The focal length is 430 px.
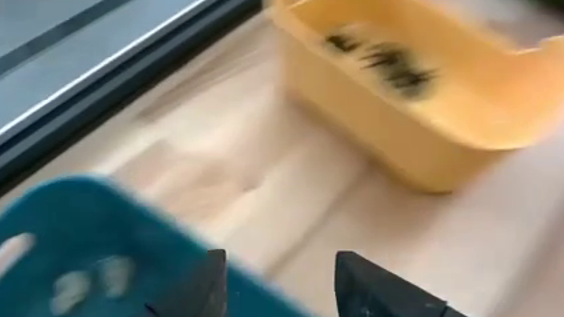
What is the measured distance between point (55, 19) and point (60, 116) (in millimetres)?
1194

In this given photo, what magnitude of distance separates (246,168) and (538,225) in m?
0.163

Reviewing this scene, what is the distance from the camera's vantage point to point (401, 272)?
222 mm

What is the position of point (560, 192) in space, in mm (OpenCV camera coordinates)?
(159, 20, 259)

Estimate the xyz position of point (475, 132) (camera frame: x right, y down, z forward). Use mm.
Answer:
(115, -15, 271)

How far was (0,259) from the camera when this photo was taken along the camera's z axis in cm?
16.5

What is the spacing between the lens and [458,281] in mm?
222

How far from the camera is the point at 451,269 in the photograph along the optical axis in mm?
225

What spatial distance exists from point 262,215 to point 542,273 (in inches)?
5.80

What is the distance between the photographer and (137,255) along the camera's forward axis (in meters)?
0.198

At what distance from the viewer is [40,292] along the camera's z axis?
18.1 centimetres

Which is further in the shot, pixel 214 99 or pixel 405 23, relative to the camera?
pixel 405 23

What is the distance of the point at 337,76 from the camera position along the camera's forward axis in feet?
0.729

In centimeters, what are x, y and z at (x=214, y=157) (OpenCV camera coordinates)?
(-3.9, 0.0, 24.9)

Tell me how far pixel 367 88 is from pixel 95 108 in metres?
0.154

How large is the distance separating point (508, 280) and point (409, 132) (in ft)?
0.308

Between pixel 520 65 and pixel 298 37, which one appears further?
pixel 520 65

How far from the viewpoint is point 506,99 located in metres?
0.271

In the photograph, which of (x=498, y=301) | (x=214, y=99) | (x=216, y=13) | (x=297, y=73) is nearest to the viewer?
(x=498, y=301)

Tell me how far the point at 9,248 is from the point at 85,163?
0.260ft

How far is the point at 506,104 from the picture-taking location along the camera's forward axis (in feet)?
0.890

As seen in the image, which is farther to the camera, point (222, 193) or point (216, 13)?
point (216, 13)

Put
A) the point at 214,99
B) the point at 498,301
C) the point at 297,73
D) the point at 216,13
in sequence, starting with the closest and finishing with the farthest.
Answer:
the point at 498,301 → the point at 297,73 → the point at 214,99 → the point at 216,13
